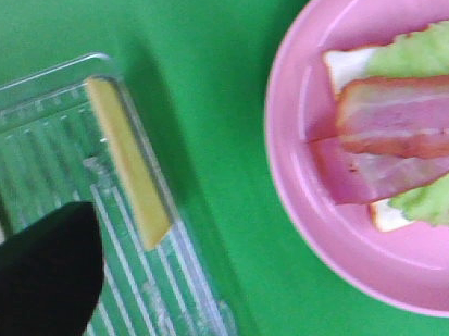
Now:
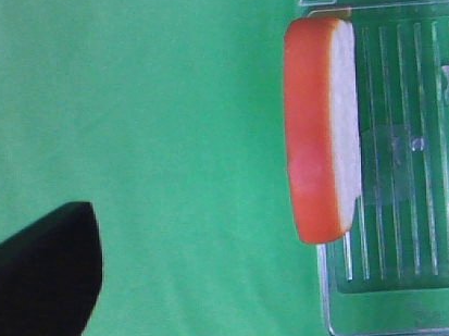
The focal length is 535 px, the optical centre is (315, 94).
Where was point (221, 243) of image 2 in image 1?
out of view
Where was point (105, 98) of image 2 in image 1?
out of view
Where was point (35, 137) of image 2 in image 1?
out of view
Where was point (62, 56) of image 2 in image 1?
out of view
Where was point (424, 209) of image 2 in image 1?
[115, 312]
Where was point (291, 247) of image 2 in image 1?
out of view
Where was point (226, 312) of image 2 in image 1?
out of view
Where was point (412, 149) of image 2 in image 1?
hidden
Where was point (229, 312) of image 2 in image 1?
out of view
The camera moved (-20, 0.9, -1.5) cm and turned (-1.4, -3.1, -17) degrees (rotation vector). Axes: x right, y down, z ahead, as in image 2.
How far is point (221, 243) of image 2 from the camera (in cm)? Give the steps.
In image 1: out of view, so can't triangulate
Depth by eye ≈ 34.3 cm
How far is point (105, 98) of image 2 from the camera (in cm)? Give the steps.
In image 1: out of view, so can't triangulate
Depth by eye ≈ 33.9 cm
